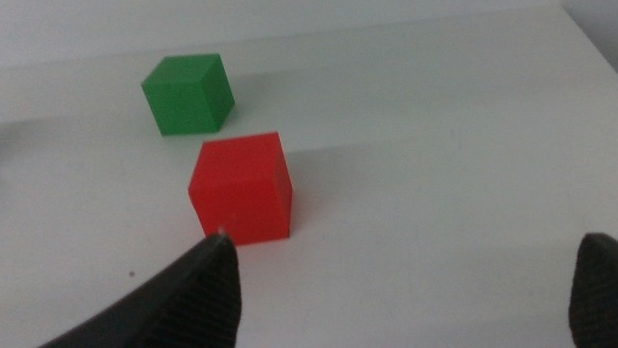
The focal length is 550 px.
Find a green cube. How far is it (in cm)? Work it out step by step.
Pixel: (186, 94)
Edges: (146, 98), (232, 91)
Size in pixels = √((232 − 146)² + (98 − 91)²) = 86 px
Physical size ≈ 7.2 cm
Depth = focal length × physical size ÷ size in pixels = 550 × 7.2 ÷ 86 = 46.0 cm
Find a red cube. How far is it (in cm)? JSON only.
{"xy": [241, 189], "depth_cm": 32.0}
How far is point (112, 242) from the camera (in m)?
0.352
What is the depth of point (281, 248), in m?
0.335
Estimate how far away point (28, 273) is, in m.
0.335
